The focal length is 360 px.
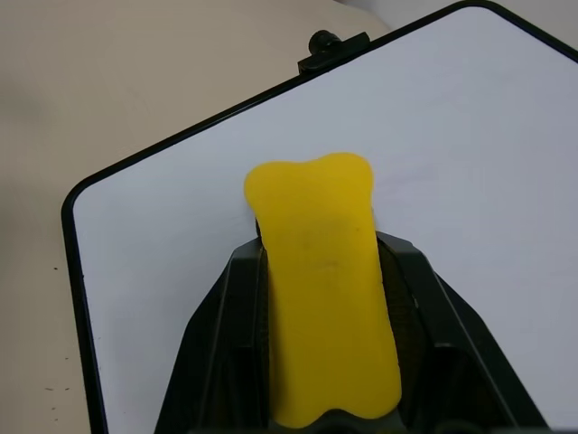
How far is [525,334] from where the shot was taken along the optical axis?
9.0 centimetres

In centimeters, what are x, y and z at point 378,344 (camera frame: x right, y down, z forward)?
(2.1, 2.8, 7.7)

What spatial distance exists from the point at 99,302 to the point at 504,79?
0.529ft

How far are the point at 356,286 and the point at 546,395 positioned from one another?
0.173 feet

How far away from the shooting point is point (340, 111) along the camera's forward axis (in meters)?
0.14

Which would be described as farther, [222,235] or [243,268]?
[222,235]

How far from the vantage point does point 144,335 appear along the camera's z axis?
104 millimetres

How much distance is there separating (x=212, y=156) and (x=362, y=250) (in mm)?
73

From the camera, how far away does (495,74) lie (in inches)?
5.21

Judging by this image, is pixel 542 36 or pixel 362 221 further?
pixel 542 36

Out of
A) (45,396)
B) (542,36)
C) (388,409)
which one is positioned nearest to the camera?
(388,409)

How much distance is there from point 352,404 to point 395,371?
11 millimetres

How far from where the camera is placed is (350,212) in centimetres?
9.1

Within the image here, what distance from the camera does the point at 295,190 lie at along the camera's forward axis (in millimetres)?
96

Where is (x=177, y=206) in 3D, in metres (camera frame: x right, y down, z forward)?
(-0.038, -0.004, 0.125)

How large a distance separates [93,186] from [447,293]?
12.7 cm

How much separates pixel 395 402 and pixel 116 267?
92 millimetres

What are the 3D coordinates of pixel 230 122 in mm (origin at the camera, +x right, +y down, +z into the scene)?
(-21, -37, 141)

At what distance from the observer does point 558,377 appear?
0.278 feet

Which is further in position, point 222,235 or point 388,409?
point 222,235

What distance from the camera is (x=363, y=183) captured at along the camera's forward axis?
96mm

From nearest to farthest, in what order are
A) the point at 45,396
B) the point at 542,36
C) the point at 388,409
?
the point at 388,409 < the point at 45,396 < the point at 542,36

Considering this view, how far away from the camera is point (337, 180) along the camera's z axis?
0.10 meters
